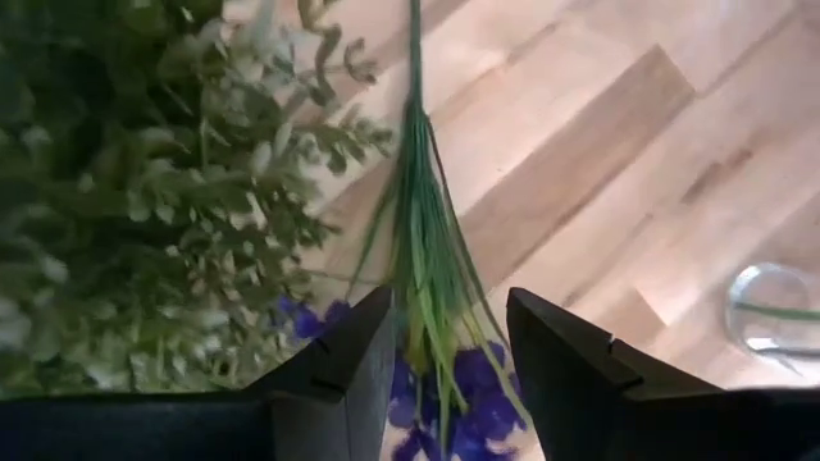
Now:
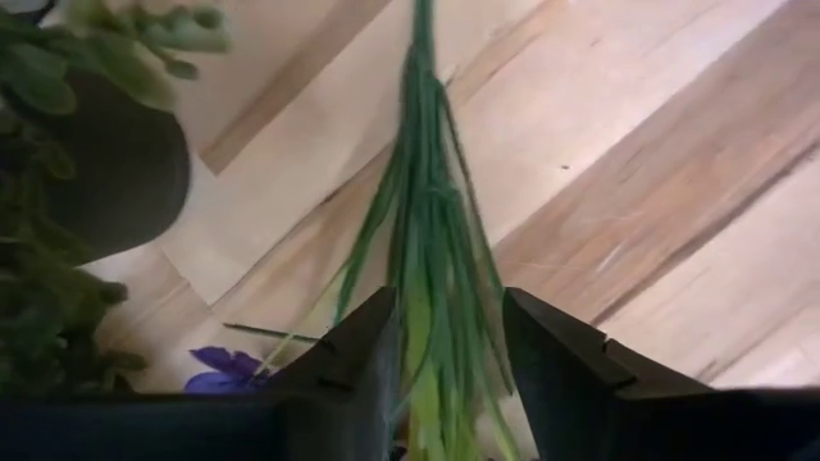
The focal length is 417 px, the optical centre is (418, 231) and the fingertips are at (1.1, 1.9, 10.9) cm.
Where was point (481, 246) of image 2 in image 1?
[450, 216]
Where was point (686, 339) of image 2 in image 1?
[566, 272]
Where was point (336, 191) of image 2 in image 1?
[360, 179]
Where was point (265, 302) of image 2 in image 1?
[309, 252]
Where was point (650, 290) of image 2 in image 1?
[547, 243]
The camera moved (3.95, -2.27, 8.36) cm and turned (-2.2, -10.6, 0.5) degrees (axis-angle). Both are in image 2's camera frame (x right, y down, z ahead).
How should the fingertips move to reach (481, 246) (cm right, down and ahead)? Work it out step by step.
Same point in image 1: (450, 216)
Lens distortion: small
Corrected for the turn = (450, 216) rotated by (2.2, 10.6, -0.5) degrees = (530, 199)
Shift in x = 530 - 481 = 49 px
Pixels from centre = 530 - 418 = 112 px
Depth = (focal length × move right - pixels from centre × move ahead) / shift = (417 × 3.95 - 112 × 8.36) / 49 = (1647.15 - 936.32) / 49 = 710.83 / 49 = 14.5 cm
Right of the camera = (x - centre x) × depth / focal length = (481 - 418) × 14.5 / 417 = 2.2 cm
Down from the camera = (y - centre y) × depth / focal length = (246 - 231) × 14.5 / 417 = 0.5 cm
Offset = (right, down, depth) - fingertips = (2.2, 0.5, 14.5) - (1.1, 1.9, 10.9) = (1.1, -1.4, 3.6) cm
Between the fingers? no
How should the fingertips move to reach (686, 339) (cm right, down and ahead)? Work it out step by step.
Same point in image 1: (566, 272)
Lens distortion: small
Corrected for the turn = (566, 272) rotated by (2.2, 10.6, -0.5) degrees = (660, 257)
Shift in y = 257 - 339 = -82 px
Pixels from centre = 257 - 231 = 26 px
Depth = (focal length × move down - pixels from centre × move ahead) / shift = (417 × (-2.27) - 26 × 8.36) / (-82) = (-946.59 - 217.36) / (-82) = -1163.95 / (-82) = 14.2 cm
Right of the camera = (x - centre x) × depth / focal length = (686 - 418) × 14.2 / 417 = 9.1 cm
Down from the camera = (y - centre y) × depth / focal length = (339 - 231) × 14.2 / 417 = 3.7 cm
Offset = (right, down, depth) - fingertips = (9.1, 3.7, 14.2) - (1.1, 1.9, 10.9) = (8.0, 1.8, 3.3) cm
Between the fingers? no
